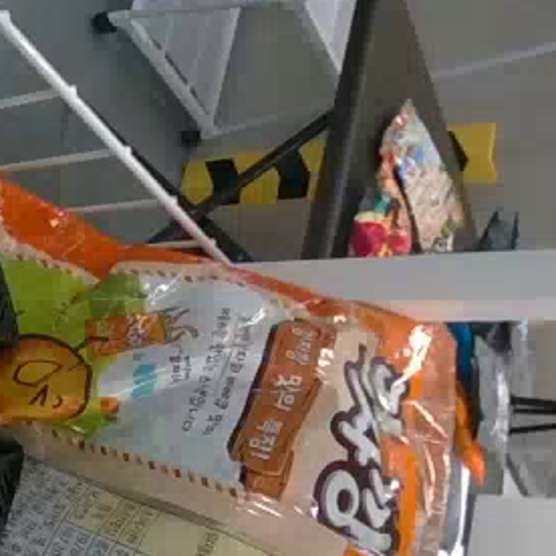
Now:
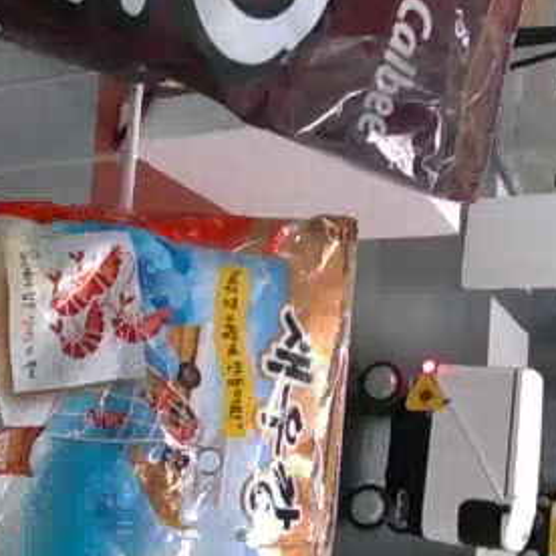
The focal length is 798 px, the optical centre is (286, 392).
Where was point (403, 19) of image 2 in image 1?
out of view
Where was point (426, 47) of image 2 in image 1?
out of view
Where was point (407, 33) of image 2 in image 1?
out of view
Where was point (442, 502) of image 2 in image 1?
out of view
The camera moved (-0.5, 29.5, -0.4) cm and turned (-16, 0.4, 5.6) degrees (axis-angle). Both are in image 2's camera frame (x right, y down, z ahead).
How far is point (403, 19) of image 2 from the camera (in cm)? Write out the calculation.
Same point in image 1: out of view, so can't triangulate
Depth by eye ≈ 19.1 cm
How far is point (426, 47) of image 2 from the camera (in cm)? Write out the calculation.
Same point in image 1: out of view, so can't triangulate
Depth by eye ≈ 19.3 cm
